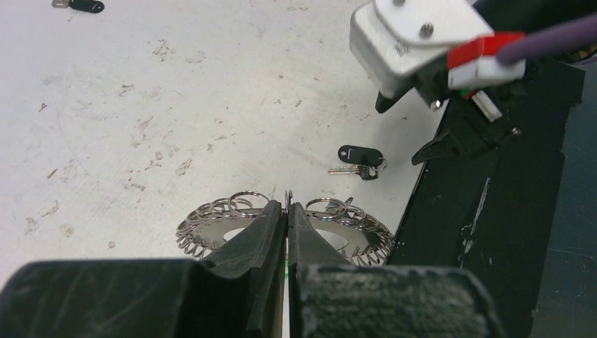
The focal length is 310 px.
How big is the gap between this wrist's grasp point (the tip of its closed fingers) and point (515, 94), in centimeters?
14.7

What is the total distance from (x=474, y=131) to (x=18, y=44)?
0.528m

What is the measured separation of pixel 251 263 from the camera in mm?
76

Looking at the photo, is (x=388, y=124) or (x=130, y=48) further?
(x=130, y=48)

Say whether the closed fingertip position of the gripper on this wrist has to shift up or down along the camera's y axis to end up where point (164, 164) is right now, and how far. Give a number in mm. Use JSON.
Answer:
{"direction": "up", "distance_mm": 26}

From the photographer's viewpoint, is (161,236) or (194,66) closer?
(161,236)

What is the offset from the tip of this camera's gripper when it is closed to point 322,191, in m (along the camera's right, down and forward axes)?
(0.032, 0.002, 0.168)

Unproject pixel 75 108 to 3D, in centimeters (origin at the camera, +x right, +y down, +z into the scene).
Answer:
(-25.8, -7.5, 35.2)

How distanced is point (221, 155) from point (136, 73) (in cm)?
16.1

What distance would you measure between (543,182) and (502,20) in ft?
0.755

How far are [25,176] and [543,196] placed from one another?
0.548 meters

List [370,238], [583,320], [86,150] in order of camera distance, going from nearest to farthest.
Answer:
[370,238], [583,320], [86,150]

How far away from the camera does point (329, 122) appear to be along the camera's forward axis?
349mm

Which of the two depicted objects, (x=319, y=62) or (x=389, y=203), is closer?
(x=389, y=203)

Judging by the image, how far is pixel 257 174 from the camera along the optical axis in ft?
1.060

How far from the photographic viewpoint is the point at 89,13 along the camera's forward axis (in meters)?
0.411

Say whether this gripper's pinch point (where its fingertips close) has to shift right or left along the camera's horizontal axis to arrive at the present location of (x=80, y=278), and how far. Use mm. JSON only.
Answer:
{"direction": "left", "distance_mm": 18}

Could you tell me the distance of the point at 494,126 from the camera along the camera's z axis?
0.622 ft

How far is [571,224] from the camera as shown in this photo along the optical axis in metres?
0.307

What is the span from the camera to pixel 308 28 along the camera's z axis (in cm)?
40.6

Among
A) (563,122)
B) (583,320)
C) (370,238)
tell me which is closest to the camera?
(370,238)

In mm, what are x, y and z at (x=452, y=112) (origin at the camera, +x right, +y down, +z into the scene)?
(184, -72, 359)

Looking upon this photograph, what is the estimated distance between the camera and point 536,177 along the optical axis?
0.326 m

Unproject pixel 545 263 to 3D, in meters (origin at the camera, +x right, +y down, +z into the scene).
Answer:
(0.241, 0.088, 0.291)

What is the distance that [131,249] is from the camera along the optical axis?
29.1cm

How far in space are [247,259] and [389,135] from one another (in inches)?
11.72

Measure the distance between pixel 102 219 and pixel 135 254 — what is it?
0.053 metres
